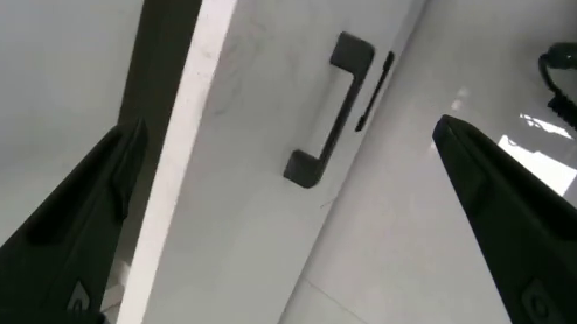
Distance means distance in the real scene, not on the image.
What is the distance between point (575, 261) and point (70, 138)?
186mm

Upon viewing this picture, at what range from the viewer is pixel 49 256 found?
0.071 m

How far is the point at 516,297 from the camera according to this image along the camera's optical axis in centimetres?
9.4

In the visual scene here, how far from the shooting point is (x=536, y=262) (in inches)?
3.35

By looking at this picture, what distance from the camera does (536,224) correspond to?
8.8 centimetres

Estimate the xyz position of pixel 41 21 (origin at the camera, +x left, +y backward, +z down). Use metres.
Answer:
(0.093, -0.137, -0.053)

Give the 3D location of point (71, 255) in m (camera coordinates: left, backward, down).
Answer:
(0.043, -0.073, 0.019)

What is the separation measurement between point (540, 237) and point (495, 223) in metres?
0.016

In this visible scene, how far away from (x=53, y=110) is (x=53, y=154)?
0.86 inches

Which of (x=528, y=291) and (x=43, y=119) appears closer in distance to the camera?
(x=528, y=291)

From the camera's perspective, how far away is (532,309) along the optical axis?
8.9 centimetres

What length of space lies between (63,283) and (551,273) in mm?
97

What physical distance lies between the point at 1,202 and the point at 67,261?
11.8cm

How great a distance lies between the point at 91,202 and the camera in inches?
3.31

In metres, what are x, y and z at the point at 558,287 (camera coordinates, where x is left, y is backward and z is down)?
(-0.054, -0.080, 0.025)

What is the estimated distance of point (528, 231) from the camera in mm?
88

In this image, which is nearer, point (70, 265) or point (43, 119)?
point (70, 265)

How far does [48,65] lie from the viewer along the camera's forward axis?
14.8 cm

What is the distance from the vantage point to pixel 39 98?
0.151 meters
